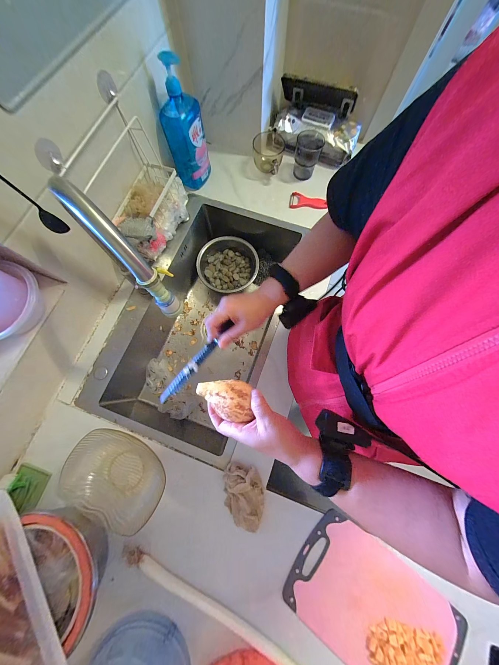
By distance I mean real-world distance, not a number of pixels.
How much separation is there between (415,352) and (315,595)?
1.973ft

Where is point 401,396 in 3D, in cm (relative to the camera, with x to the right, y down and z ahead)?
(15.6, 6.5, 22.3)

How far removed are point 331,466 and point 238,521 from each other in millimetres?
346

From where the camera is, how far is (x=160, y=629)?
1.446 ft

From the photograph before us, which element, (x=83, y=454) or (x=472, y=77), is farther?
(x=83, y=454)

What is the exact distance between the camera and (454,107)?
149mm

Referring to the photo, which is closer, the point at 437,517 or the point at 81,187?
the point at 437,517

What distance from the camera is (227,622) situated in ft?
1.486

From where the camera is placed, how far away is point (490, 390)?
0.495 ft

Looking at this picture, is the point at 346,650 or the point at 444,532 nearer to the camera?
the point at 444,532

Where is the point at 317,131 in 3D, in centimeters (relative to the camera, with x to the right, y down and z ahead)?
(21.6, -63.4, 68.5)

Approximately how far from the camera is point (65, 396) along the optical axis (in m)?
0.576

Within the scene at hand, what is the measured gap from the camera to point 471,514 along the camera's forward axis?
227mm

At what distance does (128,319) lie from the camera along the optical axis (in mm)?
639

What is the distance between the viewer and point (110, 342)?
0.616m

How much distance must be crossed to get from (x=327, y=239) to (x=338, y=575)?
695mm

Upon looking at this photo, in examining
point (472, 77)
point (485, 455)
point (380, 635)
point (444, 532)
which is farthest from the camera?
point (380, 635)

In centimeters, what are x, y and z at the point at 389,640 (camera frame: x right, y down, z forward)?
(28.2, 62.0, 43.7)

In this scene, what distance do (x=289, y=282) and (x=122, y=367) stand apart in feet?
2.021

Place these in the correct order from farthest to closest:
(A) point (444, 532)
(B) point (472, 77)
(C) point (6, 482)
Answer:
(C) point (6, 482) → (A) point (444, 532) → (B) point (472, 77)

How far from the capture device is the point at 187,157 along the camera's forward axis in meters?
0.664

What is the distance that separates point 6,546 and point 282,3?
1.182 meters

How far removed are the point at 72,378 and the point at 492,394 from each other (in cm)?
78.7
